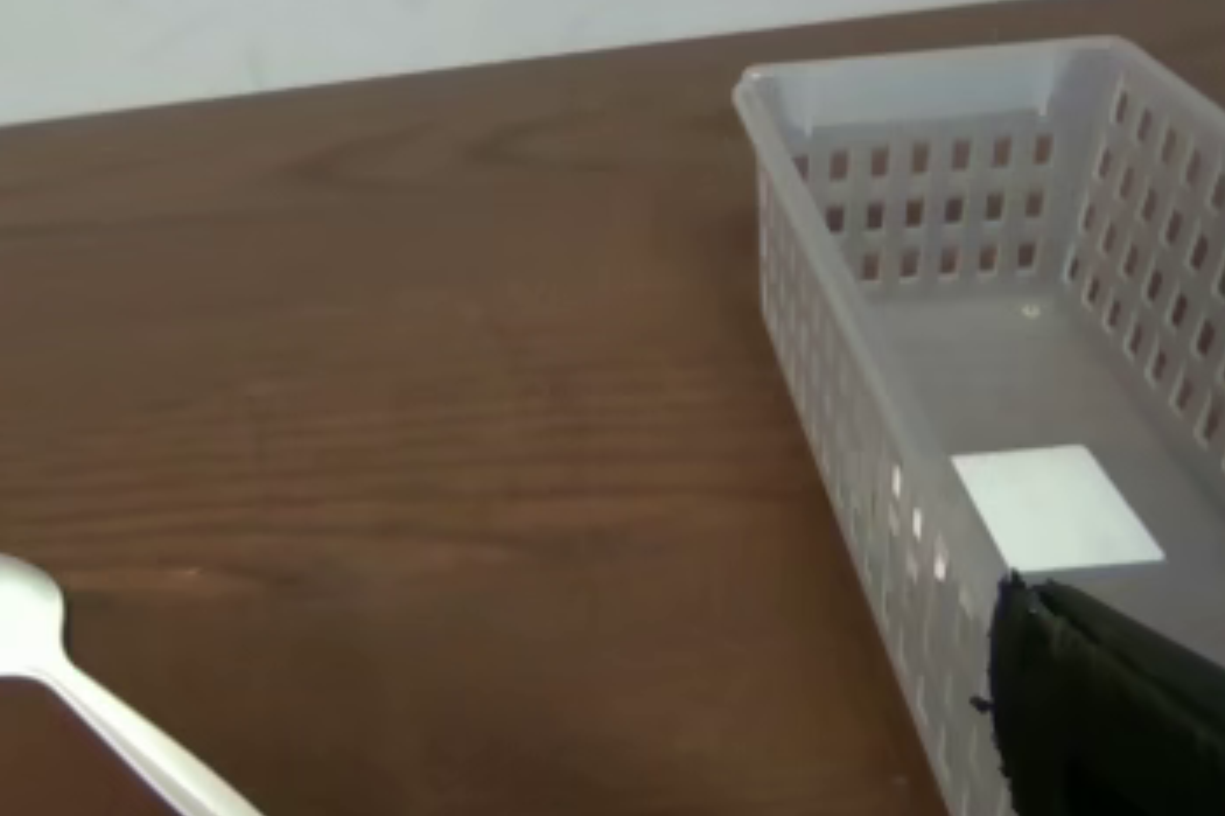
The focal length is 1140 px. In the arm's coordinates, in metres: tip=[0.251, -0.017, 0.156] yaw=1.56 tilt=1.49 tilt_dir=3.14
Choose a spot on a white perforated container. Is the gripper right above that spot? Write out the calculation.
White perforated container: pixel (1072, 274)
Spot straight below the gripper: below the picture
Error right in the picture: about 0.203 m
Error up in the picture: about 0.263 m
Picture right, in the arm's axes = (cos(yaw), sin(yaw)) = (cos(1.56), sin(1.56)) = (0.011, 1.000)
Picture up, in the arm's axes = (-sin(yaw), cos(yaw)) = (-1.000, 0.011)
Move = error right * picture right + error up * picture up = 0.203 * (0.011, 1.000) + 0.263 * (-1.000, 0.011) = (-0.261, 0.206) m
Goal = tip + move = (0.251, -0.017) + (-0.261, 0.206) = (-0.010, 0.189) m
Length of the move = sqrt((-0.261)^2 + 0.206^2) = 0.333 m
Lined up (within 0.02 m)? 0.333 >= 0.02, so no
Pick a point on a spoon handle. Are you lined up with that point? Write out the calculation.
Spoon handle: pixel (201, 796)
Spot straight below the gripper: below the picture
Error right in the picture: about -0.071 m
Error up in the picture: about 0.096 m
Picture right, in the arm's axes = (cos(yaw), sin(yaw)) = (cos(1.56), sin(1.56)) = (0.011, 1.000)
Picture up, in the arm's axes = (-sin(yaw), cos(yaw)) = (-1.000, 0.011)
Move = error right * picture right + error up * picture up = -0.071 * (0.011, 1.000) + 0.096 * (-1.000, 0.011) = (-0.097, -0.070) m
Goal = tip + move = (0.251, -0.017) + (-0.097, -0.070) = (0.154, -0.087) m
Length of the move = sqrt((-0.097)^2 + (-0.070)^2) = 0.120 m
Lined up (within 0.02 m)? 0.120 >= 0.02, so no
